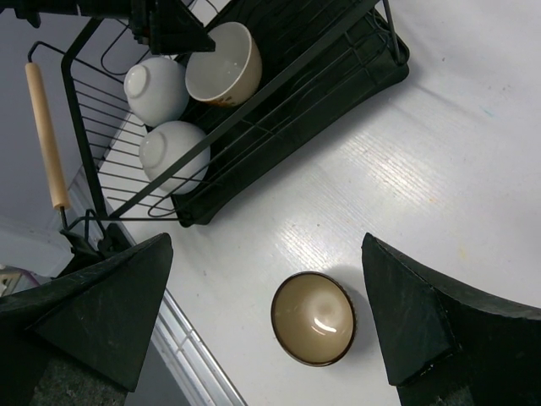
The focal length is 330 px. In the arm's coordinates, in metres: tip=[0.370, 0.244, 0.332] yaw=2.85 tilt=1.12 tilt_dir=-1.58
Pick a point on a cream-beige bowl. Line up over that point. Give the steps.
Cream-beige bowl: at (313, 313)
Going straight down, the gripper lands at: (398, 252)
Gap right in the image ~ -0.114 m
Gap up in the image ~ -0.082 m
Image right, in the arm's axes = (cos(yaw), sin(yaw)) = (cos(2.85), sin(2.85)) = (-0.958, 0.287)
Image up, in the arm's axes = (-sin(yaw), cos(yaw)) = (-0.287, -0.958)
Move = gap right * image right + gap up * image up = -0.114 * (-0.958, 0.287) + (-0.082) * (-0.287, -0.958) = (0.133, 0.046) m
Target = tip + move = (0.370, 0.244) + (0.133, 0.046) = (0.503, 0.290) m
Length of the move = sqrt(0.133**2 + 0.046**2) = 0.141 m
Already lined up (within 0.02 m)? 0.141 >= 0.02, so no
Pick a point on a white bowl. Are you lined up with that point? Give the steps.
White bowl: at (222, 76)
Going straight down, the gripper lands at: (398, 252)
Gap right in the image ~ -0.215 m
Gap up in the image ~ 0.253 m
Image right, in the arm's axes = (cos(yaw), sin(yaw)) = (cos(2.85), sin(2.85)) = (-0.958, 0.287)
Image up, in the arm's axes = (-sin(yaw), cos(yaw)) = (-0.287, -0.958)
Move = gap right * image right + gap up * image up = -0.215 * (-0.958, 0.287) + 0.253 * (-0.287, -0.958) = (0.133, -0.304) m
Target = tip + move = (0.370, 0.244) + (0.133, -0.304) = (0.503, -0.060) m
Length of the move = sqrt(0.133**2 + (-0.304)**2) = 0.332 m
Lined up (within 0.02 m)? 0.332 >= 0.02, so no
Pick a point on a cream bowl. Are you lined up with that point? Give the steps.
Cream bowl: at (172, 139)
Going straight down, the gripper lands at: (398, 252)
Gap right in the image ~ -0.284 m
Gap up in the image ~ 0.161 m
Image right, in the arm's axes = (cos(yaw), sin(yaw)) = (cos(2.85), sin(2.85)) = (-0.958, 0.287)
Image up, in the arm's axes = (-sin(yaw), cos(yaw)) = (-0.287, -0.958)
Move = gap right * image right + gap up * image up = -0.284 * (-0.958, 0.287) + 0.161 * (-0.287, -0.958) = (0.226, -0.236) m
Target = tip + move = (0.370, 0.244) + (0.226, -0.236) = (0.596, 0.008) m
Length of the move = sqrt(0.226**2 + (-0.236)**2) = 0.327 m
Lined up (within 0.02 m)? 0.327 >= 0.02, so no
